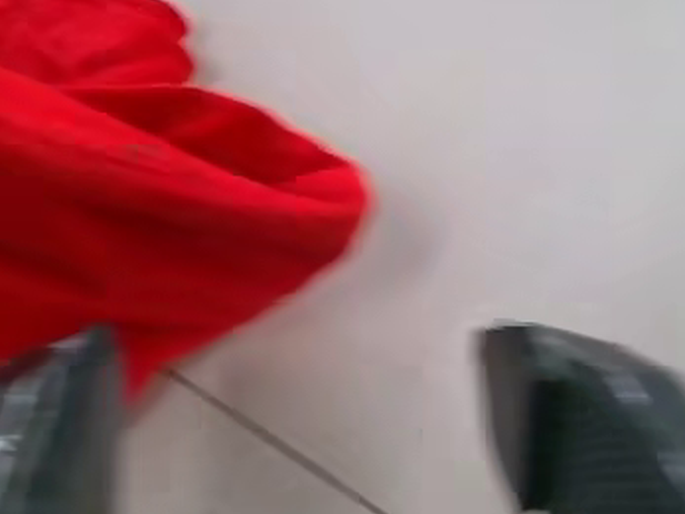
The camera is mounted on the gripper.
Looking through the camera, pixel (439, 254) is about 146 millimetres away.
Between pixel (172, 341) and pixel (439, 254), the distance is 51 millimetres.
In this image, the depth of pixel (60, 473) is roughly 62 millimetres.
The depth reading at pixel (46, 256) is 125 millimetres.
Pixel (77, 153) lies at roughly 115 millimetres from the camera.
